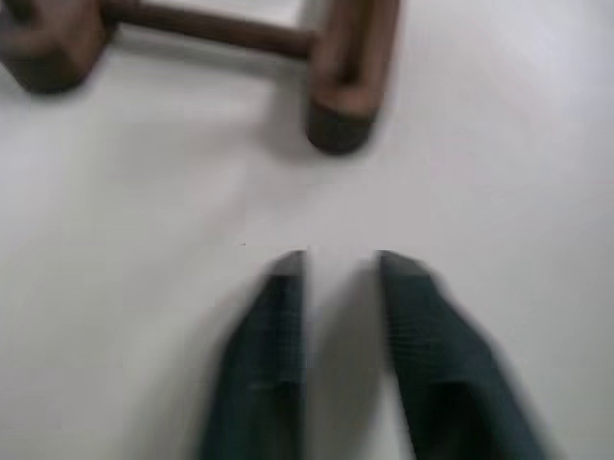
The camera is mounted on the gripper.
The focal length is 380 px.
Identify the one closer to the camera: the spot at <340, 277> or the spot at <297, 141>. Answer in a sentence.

Of the spot at <340, 277> and the spot at <297, 141>, the camera is closer to the spot at <340, 277>.

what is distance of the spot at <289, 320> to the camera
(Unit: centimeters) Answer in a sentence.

The z-distance from the camera to the spot at <289, 320> is 7.0 cm.

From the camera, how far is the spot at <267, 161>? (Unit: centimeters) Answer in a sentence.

The z-distance from the camera to the spot at <267, 161> is 12.6 cm.

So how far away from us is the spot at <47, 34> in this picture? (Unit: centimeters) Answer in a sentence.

Seen from the camera, the spot at <47, 34> lies at a depth of 11.5 cm.

